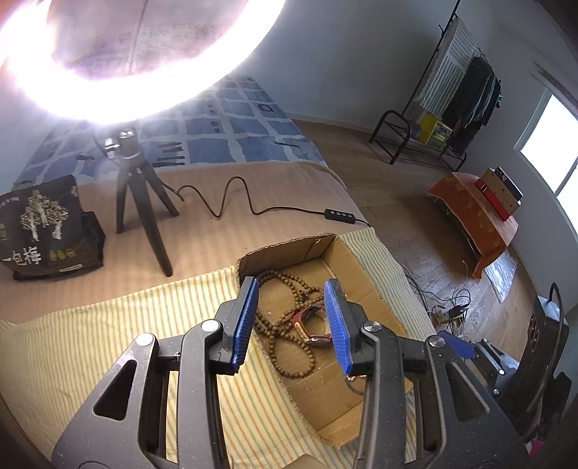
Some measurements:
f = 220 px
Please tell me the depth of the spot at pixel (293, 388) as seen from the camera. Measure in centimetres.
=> About 22.4 centimetres.
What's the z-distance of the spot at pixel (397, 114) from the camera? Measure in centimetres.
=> About 144.2 centimetres.
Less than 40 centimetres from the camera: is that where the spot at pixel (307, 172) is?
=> No.
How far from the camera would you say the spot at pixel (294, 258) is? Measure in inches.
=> About 13.1 inches.
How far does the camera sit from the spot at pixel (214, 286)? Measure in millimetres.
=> About 291 millimetres.
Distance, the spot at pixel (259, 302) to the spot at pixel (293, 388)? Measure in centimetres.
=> About 12.7 centimetres.
